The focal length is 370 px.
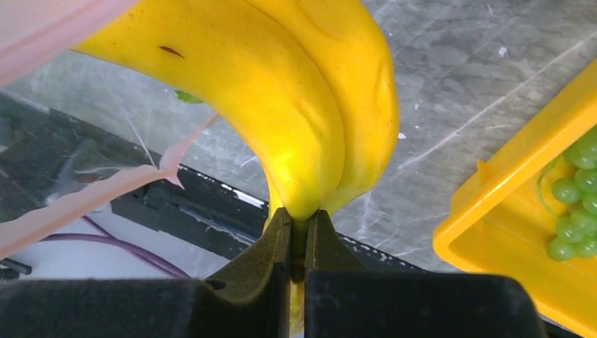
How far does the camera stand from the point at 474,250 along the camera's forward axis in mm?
276

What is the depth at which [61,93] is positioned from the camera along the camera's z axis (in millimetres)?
386

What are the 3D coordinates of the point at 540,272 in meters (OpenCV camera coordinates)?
(0.202, 0.086, 0.291)

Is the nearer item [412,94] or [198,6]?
[198,6]

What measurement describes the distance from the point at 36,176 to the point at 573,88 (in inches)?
18.51

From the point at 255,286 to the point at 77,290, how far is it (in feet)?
0.13

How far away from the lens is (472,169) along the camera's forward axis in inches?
11.46

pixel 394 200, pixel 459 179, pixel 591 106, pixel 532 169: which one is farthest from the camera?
pixel 394 200

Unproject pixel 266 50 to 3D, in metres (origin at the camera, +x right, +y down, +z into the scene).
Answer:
(-0.009, -0.034, 0.106)

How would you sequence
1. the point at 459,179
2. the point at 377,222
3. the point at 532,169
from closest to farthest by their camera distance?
the point at 532,169 < the point at 459,179 < the point at 377,222

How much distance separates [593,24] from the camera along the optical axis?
8.29 inches

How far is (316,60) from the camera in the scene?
115 millimetres

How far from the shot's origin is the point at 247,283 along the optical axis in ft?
0.24

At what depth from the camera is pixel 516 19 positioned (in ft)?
0.73

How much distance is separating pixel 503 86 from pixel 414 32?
0.07 meters

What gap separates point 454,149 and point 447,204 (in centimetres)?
5.8

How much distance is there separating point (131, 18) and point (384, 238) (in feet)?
1.05

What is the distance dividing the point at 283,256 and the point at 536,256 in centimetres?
30.2

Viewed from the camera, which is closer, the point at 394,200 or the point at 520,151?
the point at 520,151

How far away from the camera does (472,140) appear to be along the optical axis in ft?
0.91

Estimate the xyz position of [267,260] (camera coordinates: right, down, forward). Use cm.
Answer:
(-0.7, 2.2, 8.8)

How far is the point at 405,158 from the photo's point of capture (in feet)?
1.00

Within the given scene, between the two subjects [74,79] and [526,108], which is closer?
[526,108]
